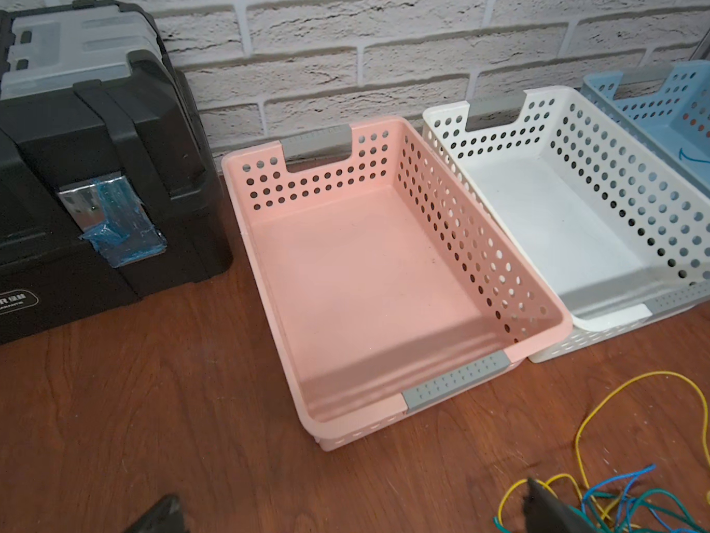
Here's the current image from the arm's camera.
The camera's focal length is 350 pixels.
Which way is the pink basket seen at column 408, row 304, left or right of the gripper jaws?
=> right
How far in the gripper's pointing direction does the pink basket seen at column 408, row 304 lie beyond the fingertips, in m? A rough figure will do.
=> roughly 0.26 m
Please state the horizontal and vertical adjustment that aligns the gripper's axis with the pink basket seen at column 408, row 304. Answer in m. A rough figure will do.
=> right by 0.05 m; down by 0.07 m
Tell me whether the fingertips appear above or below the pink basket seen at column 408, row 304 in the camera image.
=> below
